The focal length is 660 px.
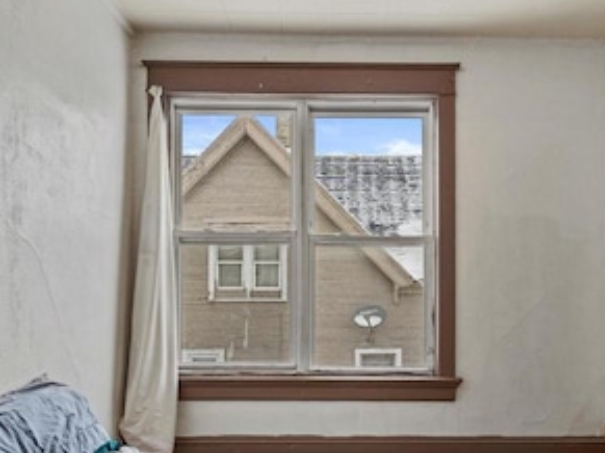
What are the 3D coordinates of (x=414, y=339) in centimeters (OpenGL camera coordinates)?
(67, -68, -384)

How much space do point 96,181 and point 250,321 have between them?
1.19 metres

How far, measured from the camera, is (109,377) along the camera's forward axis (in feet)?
11.3

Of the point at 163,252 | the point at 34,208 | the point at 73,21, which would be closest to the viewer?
the point at 34,208

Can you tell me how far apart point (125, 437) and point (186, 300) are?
0.84 metres

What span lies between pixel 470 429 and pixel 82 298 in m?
2.23

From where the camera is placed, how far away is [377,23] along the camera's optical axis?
3.72 metres

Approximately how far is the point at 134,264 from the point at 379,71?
5.84 ft

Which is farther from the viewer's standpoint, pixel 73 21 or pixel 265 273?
pixel 265 273

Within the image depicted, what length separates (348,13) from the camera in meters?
3.59

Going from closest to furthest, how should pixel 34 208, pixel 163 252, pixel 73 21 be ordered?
pixel 34 208
pixel 73 21
pixel 163 252

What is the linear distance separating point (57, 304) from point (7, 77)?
888mm

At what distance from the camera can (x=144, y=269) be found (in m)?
3.70

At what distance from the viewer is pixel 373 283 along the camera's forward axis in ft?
12.7

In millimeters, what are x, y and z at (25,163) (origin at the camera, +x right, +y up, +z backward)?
(-983, 216, -2460)

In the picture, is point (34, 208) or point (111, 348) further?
point (111, 348)

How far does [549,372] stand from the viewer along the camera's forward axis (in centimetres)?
367

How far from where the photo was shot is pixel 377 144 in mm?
3970

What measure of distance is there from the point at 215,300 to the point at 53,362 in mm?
1347

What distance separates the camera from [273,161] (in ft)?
13.0

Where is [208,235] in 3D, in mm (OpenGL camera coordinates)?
(-539, -66, -3900)

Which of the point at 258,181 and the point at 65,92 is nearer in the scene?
the point at 65,92

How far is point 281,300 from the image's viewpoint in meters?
3.87
